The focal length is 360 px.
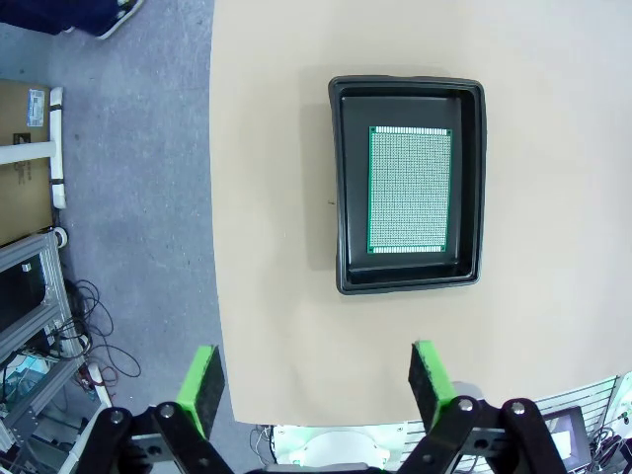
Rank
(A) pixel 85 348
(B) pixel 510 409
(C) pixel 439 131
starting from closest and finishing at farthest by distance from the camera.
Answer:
(B) pixel 510 409 → (C) pixel 439 131 → (A) pixel 85 348

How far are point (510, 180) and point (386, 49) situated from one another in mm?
179

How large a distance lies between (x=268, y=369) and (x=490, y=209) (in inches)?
11.55

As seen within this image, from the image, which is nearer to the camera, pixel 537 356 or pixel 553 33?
pixel 553 33

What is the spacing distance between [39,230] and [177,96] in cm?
77.2

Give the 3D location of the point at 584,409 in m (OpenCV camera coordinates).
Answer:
(0.639, 0.399, 0.605)

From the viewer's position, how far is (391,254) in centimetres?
34.1

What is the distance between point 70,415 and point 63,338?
84.6 cm

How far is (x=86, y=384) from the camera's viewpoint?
1.45 metres

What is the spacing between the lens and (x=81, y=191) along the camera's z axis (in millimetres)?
1193

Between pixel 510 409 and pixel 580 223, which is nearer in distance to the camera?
pixel 510 409

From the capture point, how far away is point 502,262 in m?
0.35

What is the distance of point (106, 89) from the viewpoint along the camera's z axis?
1.09 m

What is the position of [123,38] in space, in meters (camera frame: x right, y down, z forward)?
(-0.713, -0.757, 1.032)

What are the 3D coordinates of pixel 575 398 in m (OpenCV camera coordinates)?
(0.581, 0.351, 0.590)

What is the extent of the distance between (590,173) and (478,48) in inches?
7.73

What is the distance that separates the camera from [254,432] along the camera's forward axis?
4.984 ft

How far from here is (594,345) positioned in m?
0.39

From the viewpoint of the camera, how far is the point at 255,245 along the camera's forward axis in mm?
338

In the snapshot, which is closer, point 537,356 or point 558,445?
point 537,356

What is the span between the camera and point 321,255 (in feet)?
1.12

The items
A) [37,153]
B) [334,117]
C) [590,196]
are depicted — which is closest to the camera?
[334,117]

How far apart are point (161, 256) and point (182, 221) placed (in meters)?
0.17
